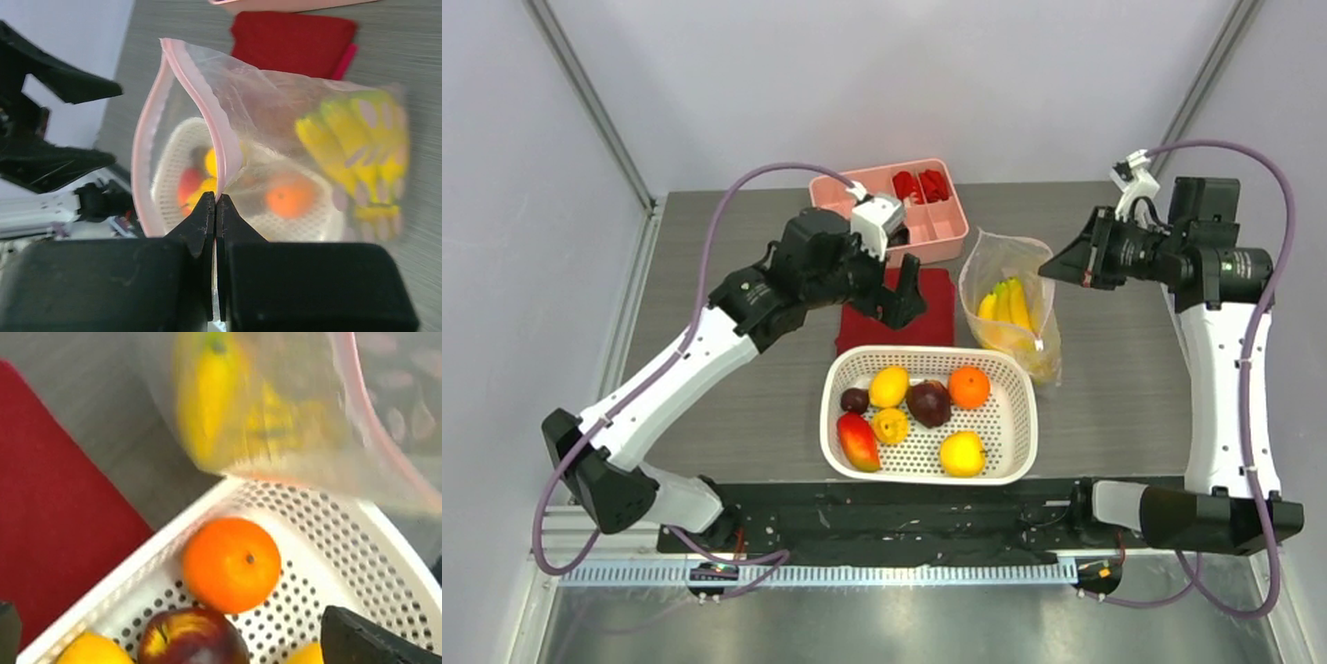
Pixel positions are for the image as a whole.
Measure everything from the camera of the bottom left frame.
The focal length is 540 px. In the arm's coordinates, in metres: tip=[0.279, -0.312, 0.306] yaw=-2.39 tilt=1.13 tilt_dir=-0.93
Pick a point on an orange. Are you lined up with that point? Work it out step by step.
Orange: pixel (233, 563)
Where the gripper would land if lowered vertically: (91, 652)
Error right in the picture ≈ 0.098 m
Error up in the picture ≈ 0.063 m
Picture right, in the arm's axes = (cos(yaw), sin(yaw)) = (cos(-2.39), sin(-2.39)) = (-0.731, -0.683)
Picture up, in the arm's axes = (-sin(yaw), cos(yaw)) = (0.683, -0.731)
Move = error right × picture right + error up × picture up = 0.098 × (-0.731, -0.683) + 0.063 × (0.683, -0.731) = (-0.029, -0.113) m
New position = tip + move = (0.279, -0.312) + (-0.029, -0.113) = (0.250, -0.425) m
Length of the move = √((-0.029)² + (-0.113)²) = 0.117 m
Lined up (within 0.02 m)? 0.117 ≥ 0.02, so no
